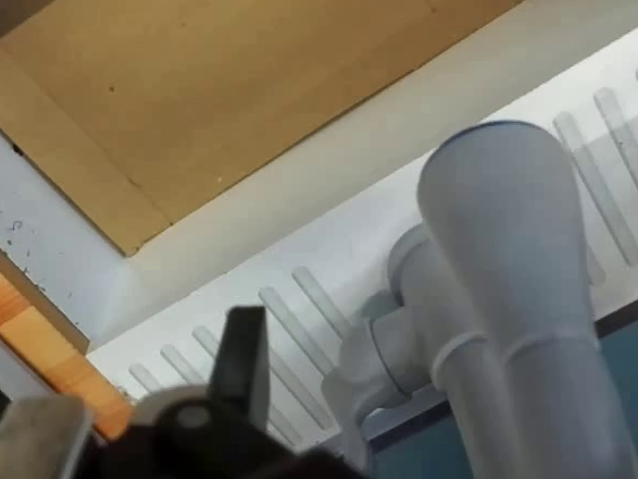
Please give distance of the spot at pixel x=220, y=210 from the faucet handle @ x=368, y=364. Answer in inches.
6.0 in
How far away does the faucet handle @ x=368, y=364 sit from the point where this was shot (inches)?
12.4 in
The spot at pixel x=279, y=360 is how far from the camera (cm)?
38.6 cm
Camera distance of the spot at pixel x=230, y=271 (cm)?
36.2 cm
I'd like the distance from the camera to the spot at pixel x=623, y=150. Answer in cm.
33.3 cm
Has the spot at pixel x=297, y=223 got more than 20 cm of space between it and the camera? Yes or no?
yes
